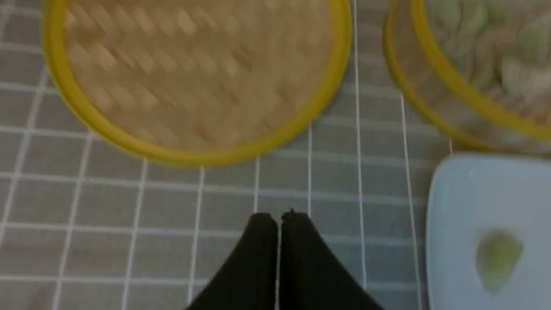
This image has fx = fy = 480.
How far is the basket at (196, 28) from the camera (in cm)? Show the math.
True span ≈ 25.5 cm
Opposite edges: (44, 48), (349, 48)
Apparent span = 349 - 44 = 305 px
Depth = focal length · true span / apparent span = 480 · 25.5 / 305 = 40.1 cm
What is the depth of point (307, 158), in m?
0.433
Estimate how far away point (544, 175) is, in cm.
46.8
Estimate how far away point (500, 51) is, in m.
0.478
